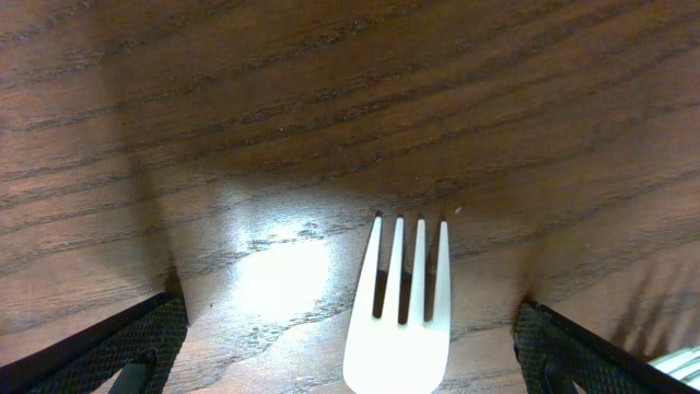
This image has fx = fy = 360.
[request] How far are the pincers' tips from the fork? Reply in plain English.
[reply] The fork is 0.020 metres away.
